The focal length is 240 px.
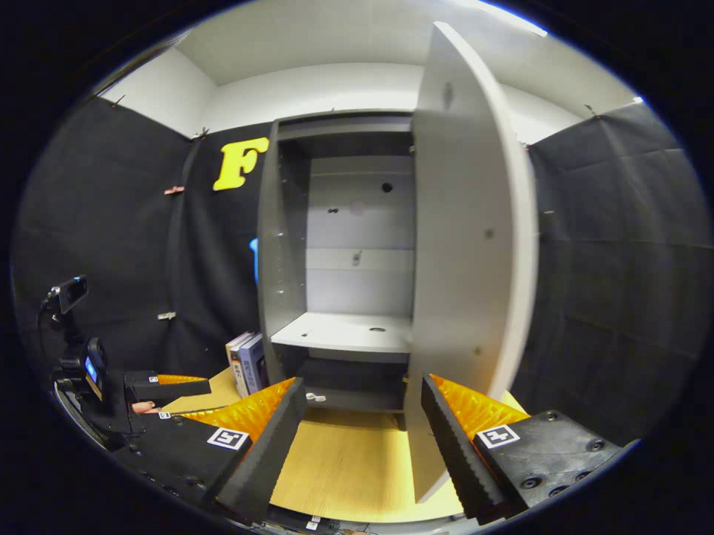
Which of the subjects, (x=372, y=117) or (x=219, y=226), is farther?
(x=219, y=226)

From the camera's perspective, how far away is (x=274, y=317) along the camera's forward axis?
0.550 m

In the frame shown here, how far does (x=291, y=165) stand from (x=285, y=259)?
12.22 inches

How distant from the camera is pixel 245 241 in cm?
100.5

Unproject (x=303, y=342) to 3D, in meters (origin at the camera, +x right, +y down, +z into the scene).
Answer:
(-0.123, 0.193, 0.507)

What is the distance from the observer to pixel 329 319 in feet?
2.211

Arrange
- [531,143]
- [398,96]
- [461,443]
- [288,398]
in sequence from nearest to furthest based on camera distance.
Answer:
1. [461,443]
2. [288,398]
3. [531,143]
4. [398,96]

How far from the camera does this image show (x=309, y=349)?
0.802 metres

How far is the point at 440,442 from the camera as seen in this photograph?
0.269 feet

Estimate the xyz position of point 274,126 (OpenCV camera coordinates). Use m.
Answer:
(-0.219, -0.423, 0.503)

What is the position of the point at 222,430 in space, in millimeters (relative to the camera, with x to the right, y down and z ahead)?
(-56, 75, 64)

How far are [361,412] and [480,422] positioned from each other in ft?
2.303

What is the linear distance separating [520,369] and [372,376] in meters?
0.868

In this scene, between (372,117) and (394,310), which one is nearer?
(372,117)

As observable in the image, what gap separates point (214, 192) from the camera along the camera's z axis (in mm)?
1007

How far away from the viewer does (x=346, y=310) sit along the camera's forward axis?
2.488 feet

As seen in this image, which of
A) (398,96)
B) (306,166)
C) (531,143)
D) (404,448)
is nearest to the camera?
(404,448)

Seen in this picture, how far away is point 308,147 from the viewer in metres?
0.610

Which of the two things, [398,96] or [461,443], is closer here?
[461,443]

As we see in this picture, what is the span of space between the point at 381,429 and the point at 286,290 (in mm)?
530

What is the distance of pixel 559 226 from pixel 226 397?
1564 mm

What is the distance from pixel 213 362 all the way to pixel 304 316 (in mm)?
831

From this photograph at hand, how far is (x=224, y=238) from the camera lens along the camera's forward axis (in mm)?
1008
